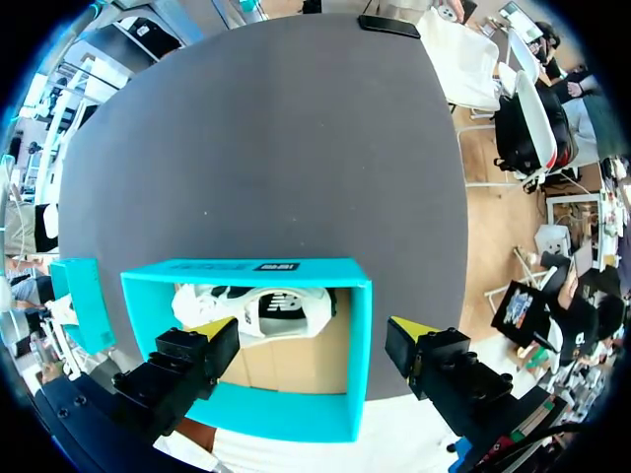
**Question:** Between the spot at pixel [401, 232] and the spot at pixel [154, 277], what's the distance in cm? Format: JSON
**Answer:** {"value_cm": 38.6}

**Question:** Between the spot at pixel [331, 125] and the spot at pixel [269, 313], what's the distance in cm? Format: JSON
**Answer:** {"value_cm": 33.1}

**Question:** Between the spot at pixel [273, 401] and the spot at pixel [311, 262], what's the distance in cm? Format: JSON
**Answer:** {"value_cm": 30.7}

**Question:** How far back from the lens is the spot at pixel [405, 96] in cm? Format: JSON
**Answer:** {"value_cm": 31.0}

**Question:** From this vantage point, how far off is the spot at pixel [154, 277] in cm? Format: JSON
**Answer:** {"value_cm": 21.8}

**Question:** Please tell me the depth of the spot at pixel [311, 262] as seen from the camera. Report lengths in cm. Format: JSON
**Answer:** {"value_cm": 31.2}

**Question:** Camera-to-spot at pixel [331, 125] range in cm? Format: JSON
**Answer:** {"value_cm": 32.6}

